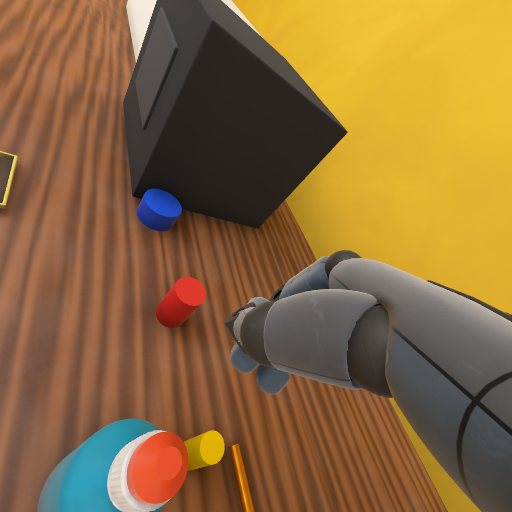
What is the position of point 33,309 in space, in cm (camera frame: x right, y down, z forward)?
(-18.9, 4.6, 22.3)

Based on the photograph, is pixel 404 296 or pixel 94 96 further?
pixel 94 96

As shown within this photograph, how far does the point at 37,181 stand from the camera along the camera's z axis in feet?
0.97

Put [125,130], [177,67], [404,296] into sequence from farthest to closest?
[125,130] → [177,67] → [404,296]

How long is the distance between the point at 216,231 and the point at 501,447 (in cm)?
41.9

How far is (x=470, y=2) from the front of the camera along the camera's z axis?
697 mm

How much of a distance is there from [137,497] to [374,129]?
101.1 cm

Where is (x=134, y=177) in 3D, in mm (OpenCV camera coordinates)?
(-172, -111, 371)

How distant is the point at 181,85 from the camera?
277 millimetres

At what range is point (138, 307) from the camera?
279mm

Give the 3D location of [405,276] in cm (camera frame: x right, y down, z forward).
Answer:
(4.4, 0.6, 7.7)

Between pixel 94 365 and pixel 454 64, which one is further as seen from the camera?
pixel 454 64

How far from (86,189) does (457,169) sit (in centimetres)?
82.0

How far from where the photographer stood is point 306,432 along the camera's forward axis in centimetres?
31.3

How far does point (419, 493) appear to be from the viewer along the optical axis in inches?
14.35

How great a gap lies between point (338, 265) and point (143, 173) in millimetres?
321

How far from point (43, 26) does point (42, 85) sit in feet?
0.70

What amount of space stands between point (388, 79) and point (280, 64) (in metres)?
0.67

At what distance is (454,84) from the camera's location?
0.70 meters

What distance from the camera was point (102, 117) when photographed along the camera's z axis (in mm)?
436

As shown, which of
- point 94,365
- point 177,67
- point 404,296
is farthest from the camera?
point 177,67

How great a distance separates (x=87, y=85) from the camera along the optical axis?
46.4cm

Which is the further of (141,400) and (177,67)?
(177,67)
